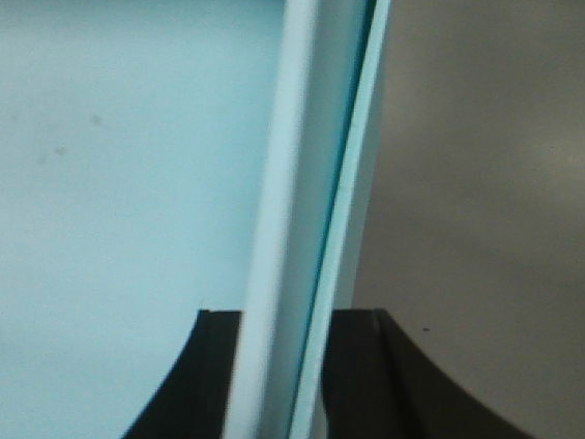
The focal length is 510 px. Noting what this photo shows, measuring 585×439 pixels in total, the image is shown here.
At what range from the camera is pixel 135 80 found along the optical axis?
0.627 feet

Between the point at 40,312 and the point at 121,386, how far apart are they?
44 mm

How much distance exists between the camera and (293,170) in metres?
0.092

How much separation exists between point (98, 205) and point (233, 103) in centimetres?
6.5

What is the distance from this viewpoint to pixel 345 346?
10.2 cm

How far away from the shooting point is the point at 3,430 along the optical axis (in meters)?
0.217

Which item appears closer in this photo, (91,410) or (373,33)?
(373,33)

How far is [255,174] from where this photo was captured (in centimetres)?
19.4

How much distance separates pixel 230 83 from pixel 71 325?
0.114 meters

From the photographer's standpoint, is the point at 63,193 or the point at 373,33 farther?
the point at 63,193

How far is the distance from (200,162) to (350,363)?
116mm

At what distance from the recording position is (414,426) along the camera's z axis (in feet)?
0.249

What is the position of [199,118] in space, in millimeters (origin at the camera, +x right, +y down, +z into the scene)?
(-35, -38, 190)

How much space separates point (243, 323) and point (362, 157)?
6.5 cm

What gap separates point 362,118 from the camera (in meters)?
0.126

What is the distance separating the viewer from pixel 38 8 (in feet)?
0.642

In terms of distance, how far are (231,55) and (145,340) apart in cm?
11.5

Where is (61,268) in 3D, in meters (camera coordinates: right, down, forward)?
(-0.091, 0.019, 0.204)

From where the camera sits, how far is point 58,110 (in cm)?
19.7

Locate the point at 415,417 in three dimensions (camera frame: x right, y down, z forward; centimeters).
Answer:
(1.8, 2.9, 7.6)

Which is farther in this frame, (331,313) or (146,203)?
(146,203)
